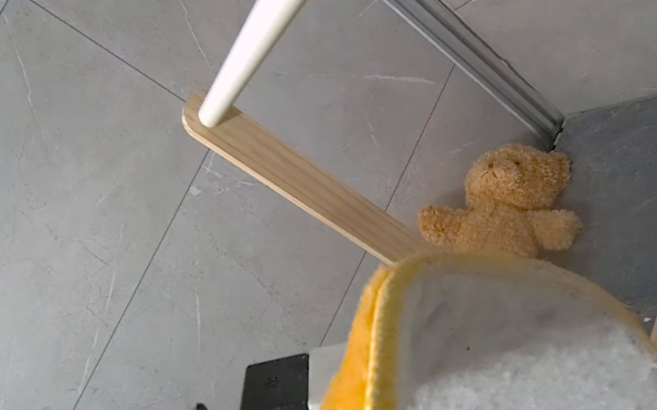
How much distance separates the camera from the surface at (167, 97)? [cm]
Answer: 69.7 cm
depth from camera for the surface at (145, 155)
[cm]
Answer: 68.7 cm
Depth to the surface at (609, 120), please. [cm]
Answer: 70.7 cm
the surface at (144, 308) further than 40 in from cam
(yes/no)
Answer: no
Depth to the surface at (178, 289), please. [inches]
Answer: 27.2 in
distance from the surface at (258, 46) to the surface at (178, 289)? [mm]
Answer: 527 mm
